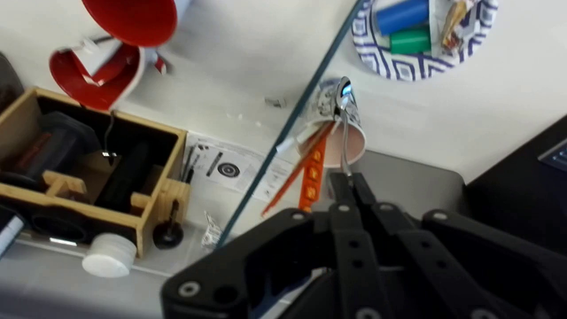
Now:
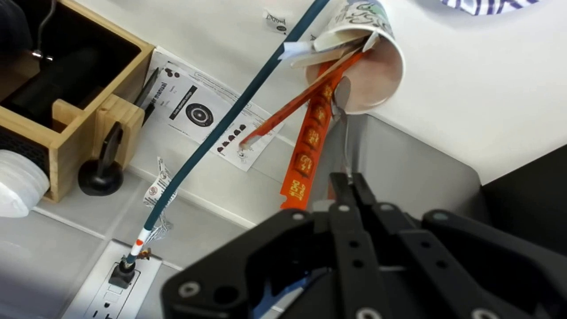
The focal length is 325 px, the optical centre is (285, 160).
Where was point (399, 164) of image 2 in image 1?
[388, 185]
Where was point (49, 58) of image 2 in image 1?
[114, 155]
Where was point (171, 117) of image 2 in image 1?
[207, 174]
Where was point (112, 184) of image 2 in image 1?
[176, 238]
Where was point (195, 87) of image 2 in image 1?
[221, 153]
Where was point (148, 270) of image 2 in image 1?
hidden
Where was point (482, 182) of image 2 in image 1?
[465, 182]
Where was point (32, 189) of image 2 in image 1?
[128, 256]
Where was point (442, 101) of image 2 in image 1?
[413, 130]
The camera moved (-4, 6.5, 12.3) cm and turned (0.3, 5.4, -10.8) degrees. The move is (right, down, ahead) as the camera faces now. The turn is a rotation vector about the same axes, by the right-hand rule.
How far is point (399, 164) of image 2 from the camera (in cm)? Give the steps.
In image 1: (388, 185)
Lens distortion: small
With the camera's turn undone = (388, 185) rotated by (-0.3, -5.4, 10.8) degrees = (349, 202)
Shift in x = 349 - 399 = -50 px
Pixels from centre = 349 - 285 = 64 px
Depth = (focal length * move right - pixels from centre * move ahead) / shift = (325 * (-4) - 64 * 12.3) / (-50) = (-1300 - 787.2) / (-50) = -2087.2 / (-50) = 41.7 cm
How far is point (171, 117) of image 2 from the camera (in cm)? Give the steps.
In image 1: (207, 174)
Lens distortion: small
With the camera's turn undone = (207, 174) rotated by (-0.3, -5.4, 10.8) degrees = (172, 158)
Shift in y = 158 - 117 = 41 px
Pixels from centre = 158 - 160 = -2 px
Depth = (focal length * move down - pixels from centre * move ahead) / shift = (325 * 6.5 - (-2) * 12.3) / 41 = (2112.5 - (-24.6)) / 41 = 2137.1 / 41 = 52.1 cm
